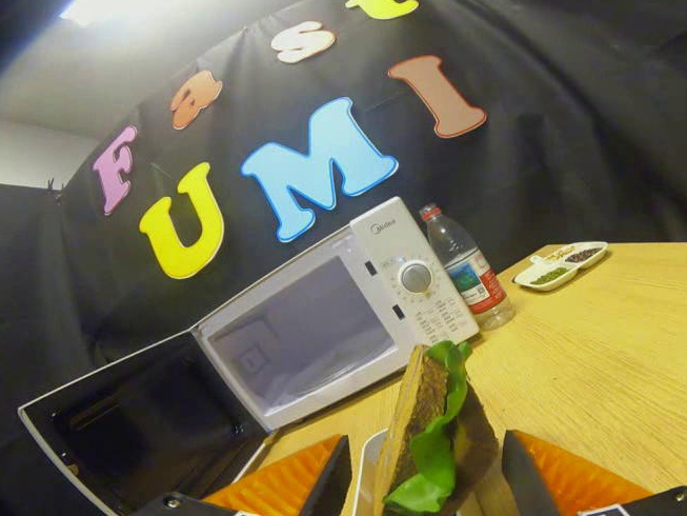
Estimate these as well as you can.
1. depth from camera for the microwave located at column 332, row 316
approx. 49.0 centimetres
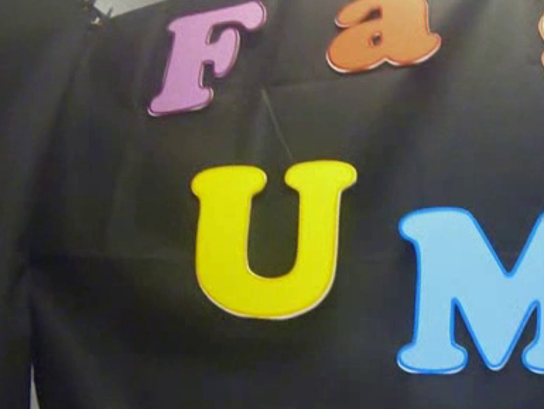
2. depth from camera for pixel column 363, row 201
approx. 74.3 centimetres
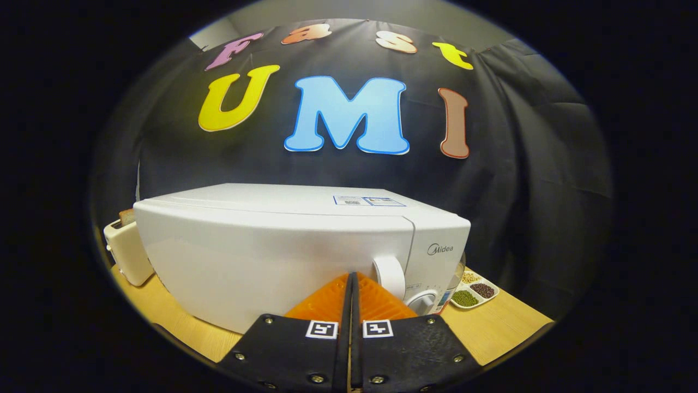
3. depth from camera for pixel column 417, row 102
approx. 44.7 centimetres
